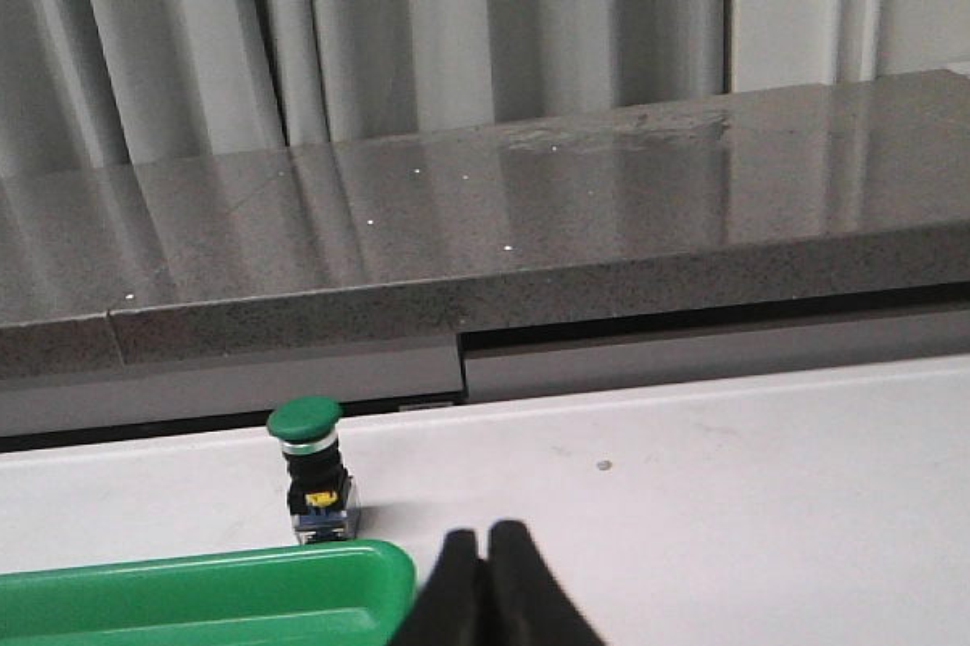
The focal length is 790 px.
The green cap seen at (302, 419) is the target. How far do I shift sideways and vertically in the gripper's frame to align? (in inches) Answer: 3.7 left and 3.7 down
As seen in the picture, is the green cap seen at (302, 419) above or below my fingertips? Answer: above
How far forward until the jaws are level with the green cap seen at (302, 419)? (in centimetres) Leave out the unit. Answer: 27.0
